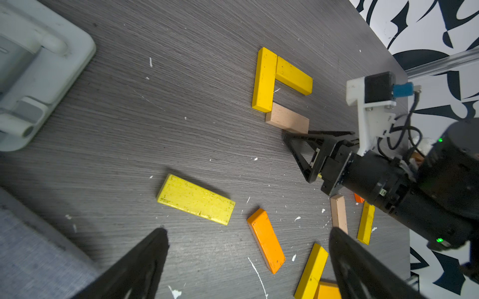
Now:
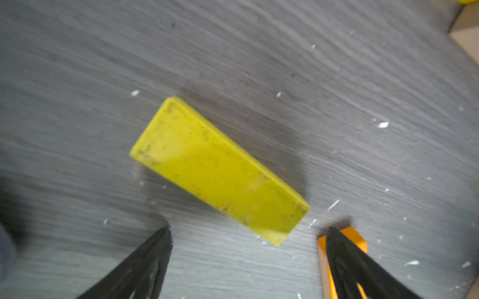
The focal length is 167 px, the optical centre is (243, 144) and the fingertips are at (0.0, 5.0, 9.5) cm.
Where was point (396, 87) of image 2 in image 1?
[255, 144]
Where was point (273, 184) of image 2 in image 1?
[217, 196]
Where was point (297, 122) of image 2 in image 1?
[220, 168]
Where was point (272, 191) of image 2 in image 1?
[217, 199]
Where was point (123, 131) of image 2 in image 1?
[146, 195]
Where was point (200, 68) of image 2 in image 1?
[177, 159]
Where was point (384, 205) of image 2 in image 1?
[271, 193]
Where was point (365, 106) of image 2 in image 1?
[246, 154]
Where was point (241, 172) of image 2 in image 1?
[203, 195]
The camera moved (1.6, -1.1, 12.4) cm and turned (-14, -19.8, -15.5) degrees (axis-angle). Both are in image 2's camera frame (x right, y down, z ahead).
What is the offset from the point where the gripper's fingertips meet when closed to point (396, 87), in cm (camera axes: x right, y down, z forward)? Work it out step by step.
Same point in image 1: (255, 144)
Lens distortion: small
Without the rotation = (255, 144) rotated by (14, 19.8, 15.5) degrees = (323, 113)
Disparity in x = 323 - 396 = -73 px
Pixels from centre = 323 - 243 = 80 px
Depth = (focal length * move right - pixels from centre * move ahead) / disparity = (167 * 1.6 - 80 * 12.4) / (-73) = (267.2 - 992) / (-73) = -724.8 / (-73) = 9.9 cm
Right of the camera: about 9.1 cm
Down from the camera: about -3.1 cm
From the fingertips = (right, down, depth) - fingertips = (9.1, -3.1, 9.9) - (0.0, 5.0, 9.5) = (9.1, -8.1, 0.4) cm
Would the fingertips close on that exact spot? no
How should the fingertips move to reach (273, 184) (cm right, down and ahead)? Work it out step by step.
Same point in image 1: (217, 196)
Lens distortion: small, but non-square pixels can throw off triangulation
Estimated depth: about 8.2 cm
Right of the camera = (x - centre x) * depth / focal length = (273 - 243) * 8.2 / 167 = 1.5 cm
Down from the camera = (y - centre y) * depth / focal length = (184 - 144) * 8.2 / 167 = 2.0 cm
From the fingertips = (right, down, depth) - fingertips = (1.5, 2.0, 8.2) - (0.0, 5.0, 9.5) = (1.5, -3.0, -1.3) cm
Would the fingertips close on that exact spot? no
